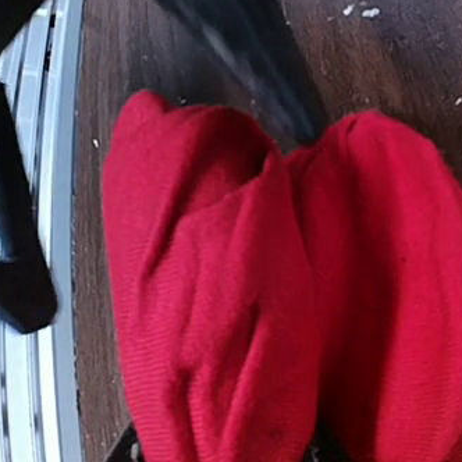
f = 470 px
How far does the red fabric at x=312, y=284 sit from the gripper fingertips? 4 cm
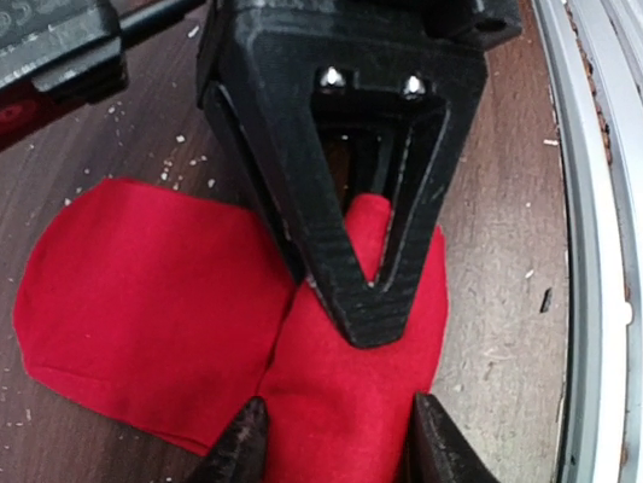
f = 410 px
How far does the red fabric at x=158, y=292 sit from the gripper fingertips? 7 cm
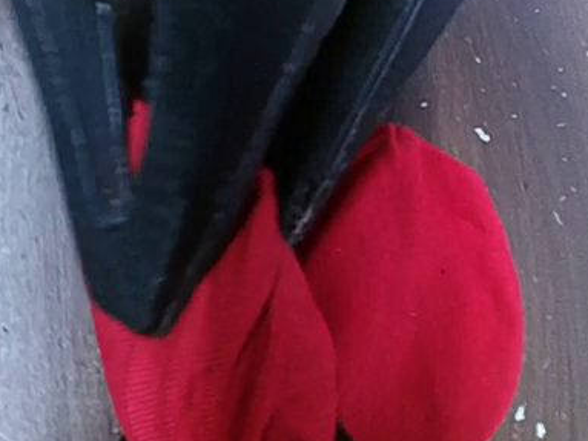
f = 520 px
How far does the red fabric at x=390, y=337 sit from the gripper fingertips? 4 cm
